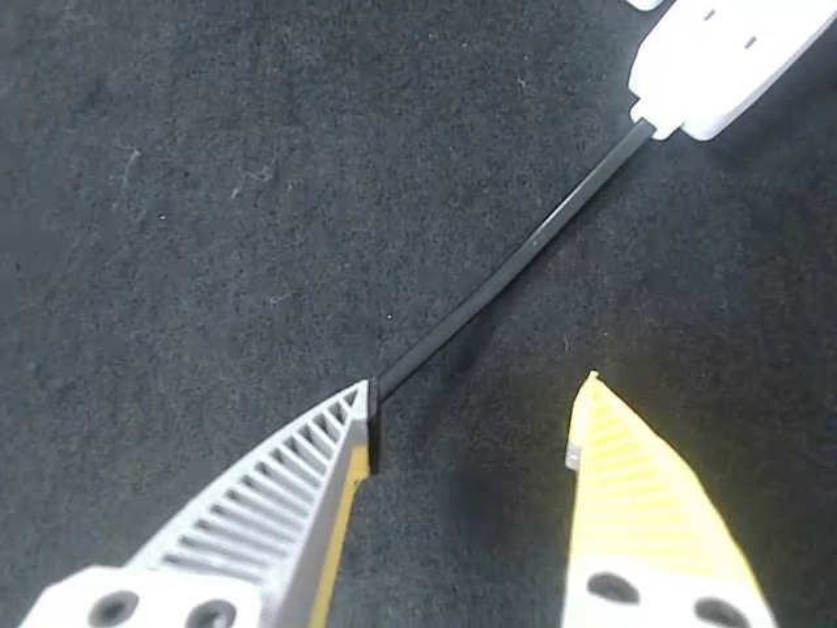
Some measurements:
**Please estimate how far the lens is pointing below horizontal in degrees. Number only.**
77

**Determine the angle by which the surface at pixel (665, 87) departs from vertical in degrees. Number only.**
38

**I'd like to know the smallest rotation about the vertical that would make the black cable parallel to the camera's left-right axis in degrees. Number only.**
44

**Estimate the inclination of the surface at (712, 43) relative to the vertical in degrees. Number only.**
70

